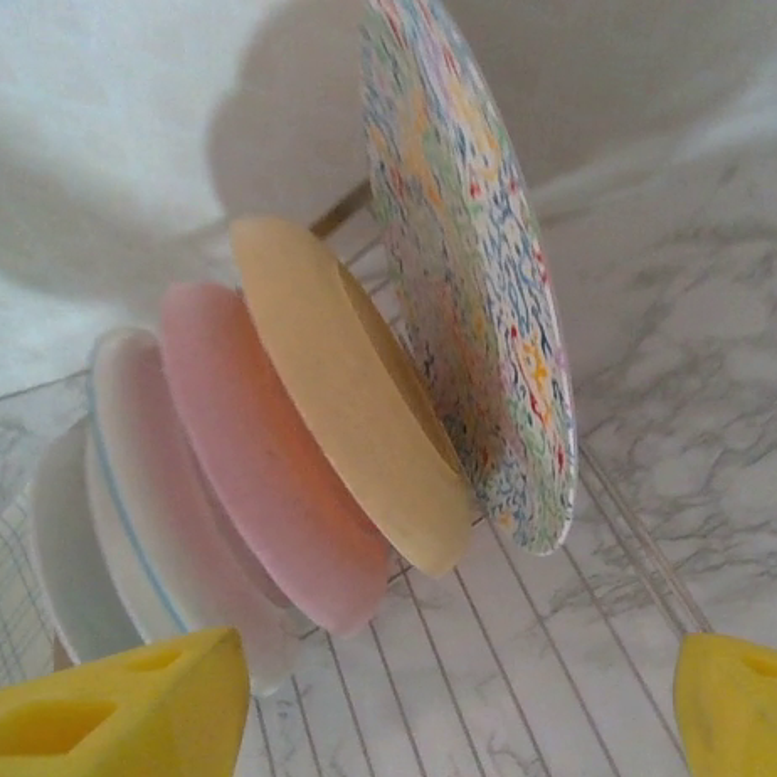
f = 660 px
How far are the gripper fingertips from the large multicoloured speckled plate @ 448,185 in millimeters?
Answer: about 225 mm
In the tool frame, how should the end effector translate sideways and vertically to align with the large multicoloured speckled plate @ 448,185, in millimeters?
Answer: 7 mm left, then 41 mm up
